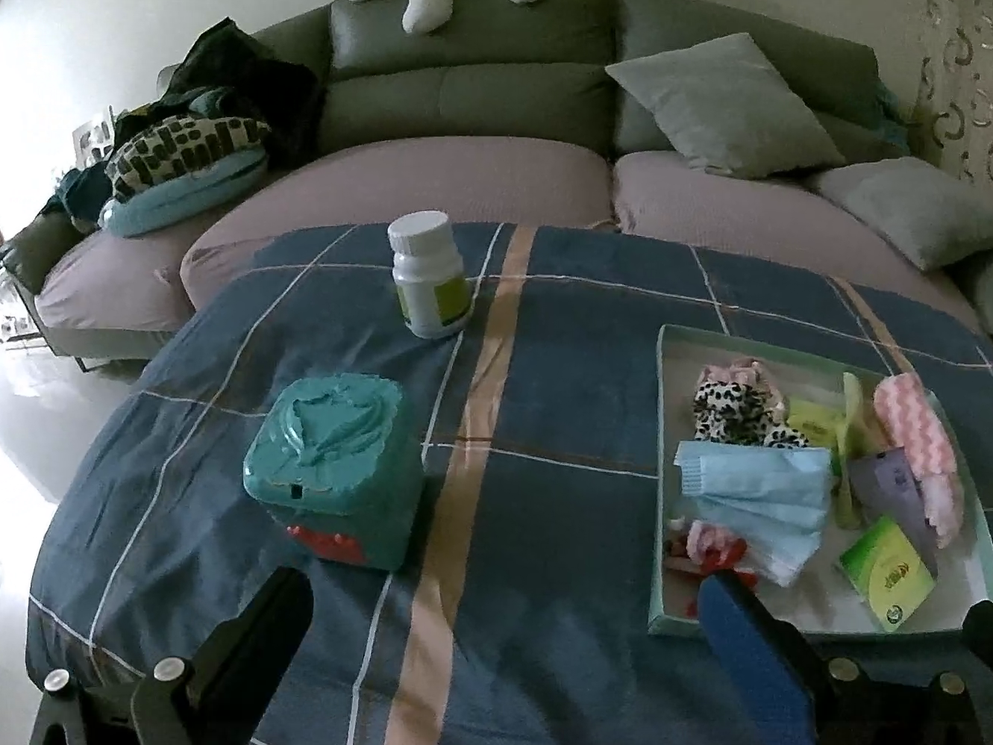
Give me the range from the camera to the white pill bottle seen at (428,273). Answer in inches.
13.6 in
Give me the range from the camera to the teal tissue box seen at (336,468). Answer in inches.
7.8 in
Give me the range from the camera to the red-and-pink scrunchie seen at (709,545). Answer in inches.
8.6 in
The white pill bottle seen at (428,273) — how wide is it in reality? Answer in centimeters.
5.8 cm
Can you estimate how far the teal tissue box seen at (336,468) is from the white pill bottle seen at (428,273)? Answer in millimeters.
207 mm
